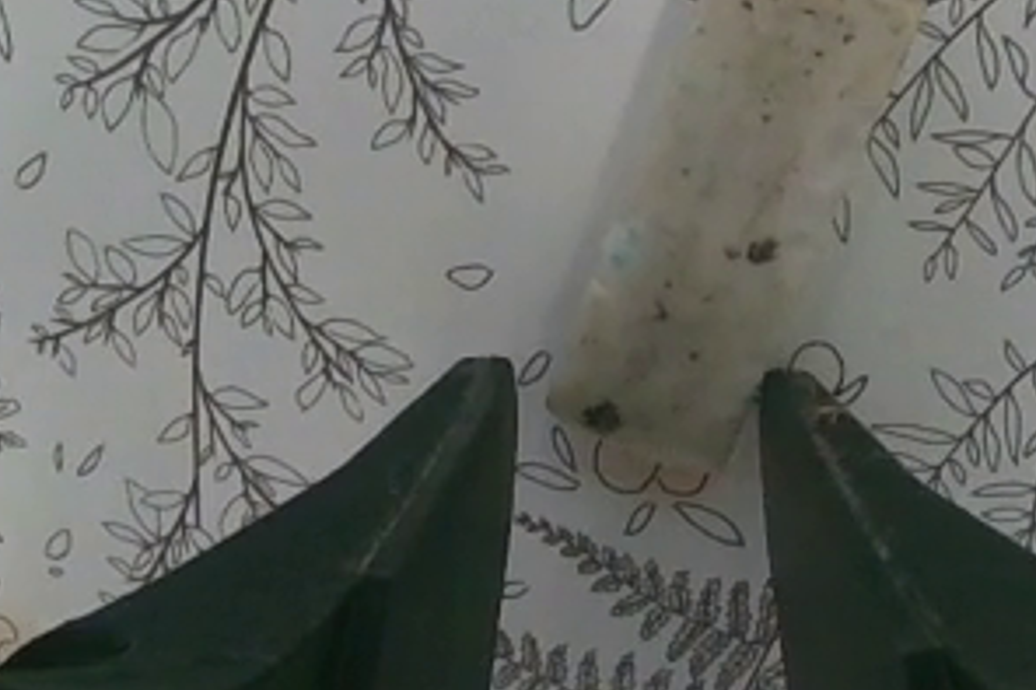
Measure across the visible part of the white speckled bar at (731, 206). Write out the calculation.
Physical size: about 2.2 cm
Endpoints: (634, 169), (834, 245)
Size in the image = sqrt((834 - 634)^2 + (245 - 169)^2) = 214 px
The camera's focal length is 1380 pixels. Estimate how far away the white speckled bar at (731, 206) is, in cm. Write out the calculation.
Depth = focal length * physical size / size in the image = 1380 * 2.2 / 214 = 14.2 cm
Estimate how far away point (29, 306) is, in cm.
16.7
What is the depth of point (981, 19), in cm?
13.7
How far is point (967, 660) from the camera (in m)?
0.07
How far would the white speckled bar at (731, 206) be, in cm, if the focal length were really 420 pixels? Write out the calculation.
Depth = focal length * physical size / size in the image = 420 * 2.2 / 214 = 4.3 cm
